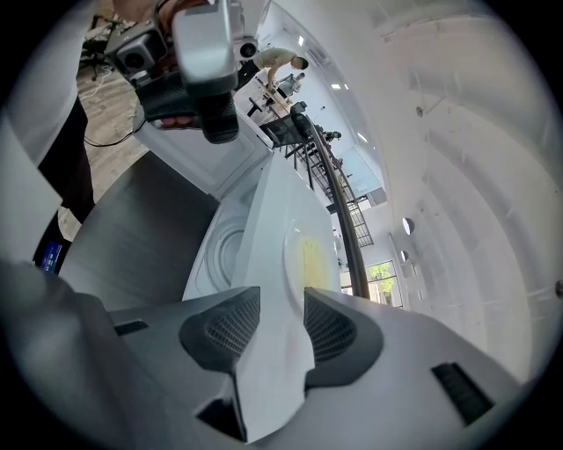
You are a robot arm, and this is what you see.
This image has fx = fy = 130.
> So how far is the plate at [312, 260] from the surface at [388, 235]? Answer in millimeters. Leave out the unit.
8166
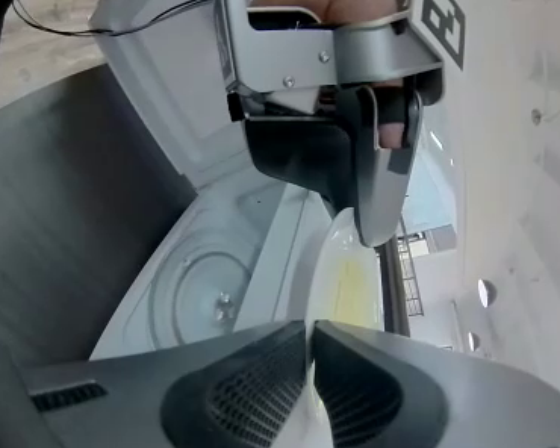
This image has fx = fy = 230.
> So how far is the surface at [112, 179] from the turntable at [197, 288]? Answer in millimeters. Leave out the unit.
200
